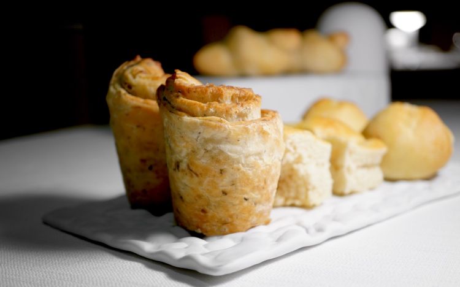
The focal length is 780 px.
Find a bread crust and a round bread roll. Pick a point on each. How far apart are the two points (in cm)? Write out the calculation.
Bread crust: pixel (219, 155), depth ≈ 41.9 cm
Round bread roll: pixel (411, 141), depth ≈ 51.1 cm
Difference across the image ≈ 12.6 cm
Depth difference = 51.1 - 41.9 = 9.2 cm
Straight-line distance = √(difference across the image² + depth difference²) = √(12.6² + 9.2²) = 15.6 cm
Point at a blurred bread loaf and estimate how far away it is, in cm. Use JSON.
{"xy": [272, 53], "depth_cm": 71.8}
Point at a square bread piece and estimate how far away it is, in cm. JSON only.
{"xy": [349, 155], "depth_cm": 49.4}
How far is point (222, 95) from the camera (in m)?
0.422
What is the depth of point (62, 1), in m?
1.066
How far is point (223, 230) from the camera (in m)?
0.429
